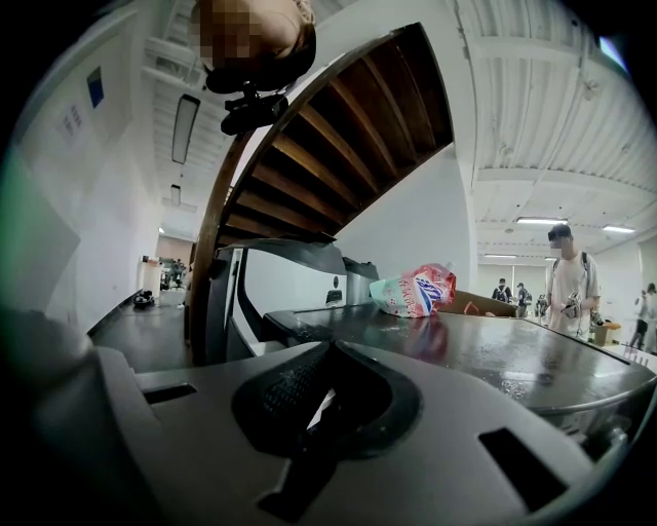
Query: Compared with the colourful detergent bag at <417, 292>, is the spot at <362, 126> closer to the camera?
Result: No
Query: depth from camera for the wooden staircase at <340, 134>
(in millimetres)
Result: 1165
Query: Range to the spot at <368, 118>, in millimetres?
Result: 1068
Query: Could you tell me how far apart the wooden staircase at <340, 134> and the colourful detergent bag at <417, 292> really are, in millimetres?
Result: 1444
Query: Could you tell me how far apart the spot at <413, 125> and the spot at <368, 118> really are, in millimetres?
Result: 534
Query: Looking at this photo, what's the depth of the spot at <413, 125>, in millimetres?
Result: 1178
Query: Depth of the spot at <226, 266> from the viewer, in millimetres?
Result: 671
